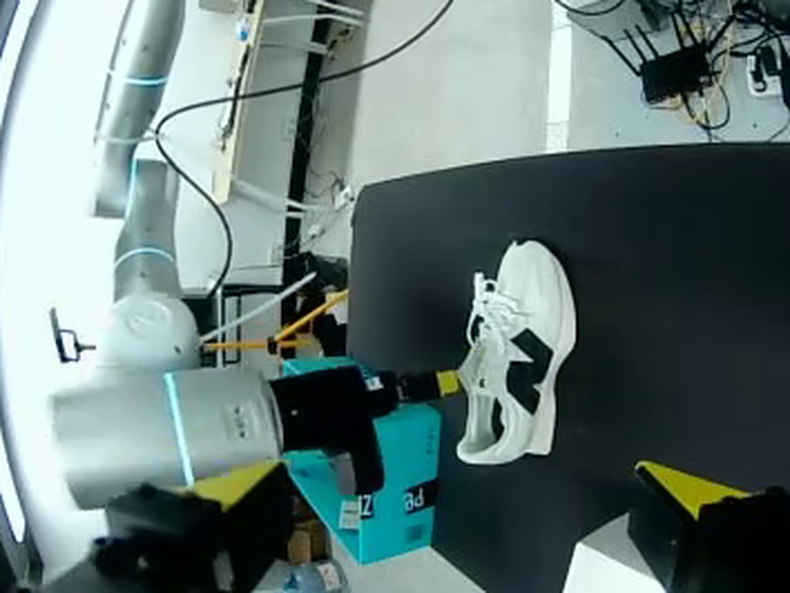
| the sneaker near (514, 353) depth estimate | 21.6 in |
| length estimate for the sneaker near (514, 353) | 11.1 in |
